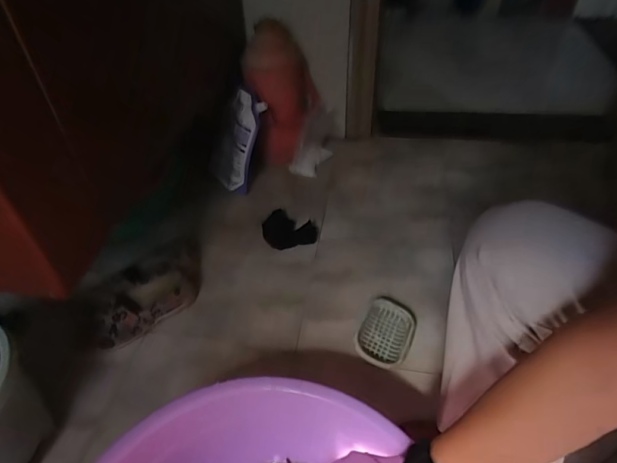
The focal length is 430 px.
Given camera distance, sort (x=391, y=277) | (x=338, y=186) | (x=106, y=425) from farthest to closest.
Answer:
1. (x=338, y=186)
2. (x=391, y=277)
3. (x=106, y=425)

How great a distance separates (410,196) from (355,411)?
0.67m

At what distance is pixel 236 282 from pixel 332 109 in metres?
0.59

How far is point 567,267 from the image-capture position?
0.40 meters

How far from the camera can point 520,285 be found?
0.42 meters

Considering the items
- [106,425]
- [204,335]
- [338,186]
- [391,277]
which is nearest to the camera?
[106,425]

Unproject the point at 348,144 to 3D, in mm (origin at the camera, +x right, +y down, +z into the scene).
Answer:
(112, -243, 1212)

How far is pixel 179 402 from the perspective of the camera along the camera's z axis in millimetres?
531

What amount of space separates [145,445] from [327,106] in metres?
0.96

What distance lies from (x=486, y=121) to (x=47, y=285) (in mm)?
1284

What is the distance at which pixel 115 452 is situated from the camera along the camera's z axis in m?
0.49

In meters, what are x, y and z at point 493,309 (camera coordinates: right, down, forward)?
(0.188, 0.079, 0.447)

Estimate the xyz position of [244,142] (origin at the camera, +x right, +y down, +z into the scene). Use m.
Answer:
(-0.158, -0.217, 1.040)

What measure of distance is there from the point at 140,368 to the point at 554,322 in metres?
0.66

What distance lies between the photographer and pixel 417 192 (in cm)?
110.6

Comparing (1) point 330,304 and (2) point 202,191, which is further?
(2) point 202,191

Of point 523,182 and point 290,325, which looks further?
point 523,182

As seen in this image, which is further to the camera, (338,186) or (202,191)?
(338,186)

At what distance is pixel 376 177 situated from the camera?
1.15 meters

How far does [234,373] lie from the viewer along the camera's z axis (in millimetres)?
775

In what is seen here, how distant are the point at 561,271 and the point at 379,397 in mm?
409

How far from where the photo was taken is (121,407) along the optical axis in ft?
2.37

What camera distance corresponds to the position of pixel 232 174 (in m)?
1.07
